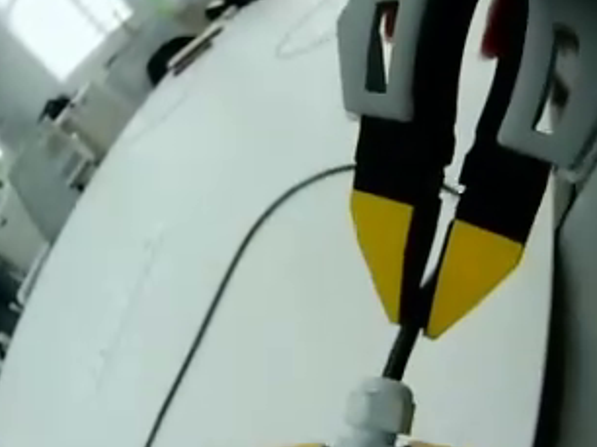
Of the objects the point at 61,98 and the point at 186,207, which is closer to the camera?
the point at 186,207

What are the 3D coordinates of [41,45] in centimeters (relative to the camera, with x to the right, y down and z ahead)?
(-266.4, -181.8, 331.1)

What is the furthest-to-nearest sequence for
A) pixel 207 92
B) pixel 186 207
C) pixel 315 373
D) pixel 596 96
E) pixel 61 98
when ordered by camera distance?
pixel 61 98, pixel 207 92, pixel 186 207, pixel 315 373, pixel 596 96

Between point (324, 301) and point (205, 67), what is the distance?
3.101 feet

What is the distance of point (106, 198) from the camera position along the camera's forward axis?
3.138 feet

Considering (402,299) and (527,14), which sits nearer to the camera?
(527,14)

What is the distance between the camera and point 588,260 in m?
0.24

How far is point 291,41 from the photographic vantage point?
87.3 centimetres

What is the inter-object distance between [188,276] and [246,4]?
1.22 metres

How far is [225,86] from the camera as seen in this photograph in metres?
0.91

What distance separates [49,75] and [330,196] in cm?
450.1

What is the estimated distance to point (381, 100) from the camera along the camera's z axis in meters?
0.11

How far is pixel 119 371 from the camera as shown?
528 mm

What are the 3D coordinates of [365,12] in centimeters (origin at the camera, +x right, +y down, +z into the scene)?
(1.7, -6.0, 10.5)

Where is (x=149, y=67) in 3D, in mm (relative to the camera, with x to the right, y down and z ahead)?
(-590, -602, 1442)

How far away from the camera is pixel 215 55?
1151 mm

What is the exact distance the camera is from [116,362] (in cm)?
54.7

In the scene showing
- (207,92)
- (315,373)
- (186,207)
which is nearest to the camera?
(315,373)

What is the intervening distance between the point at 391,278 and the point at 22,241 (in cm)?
335.3

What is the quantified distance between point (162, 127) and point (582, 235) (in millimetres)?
969

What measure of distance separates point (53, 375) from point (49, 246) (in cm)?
105.8

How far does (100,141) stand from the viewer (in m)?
3.17

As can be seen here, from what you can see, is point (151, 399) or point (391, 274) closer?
point (391, 274)
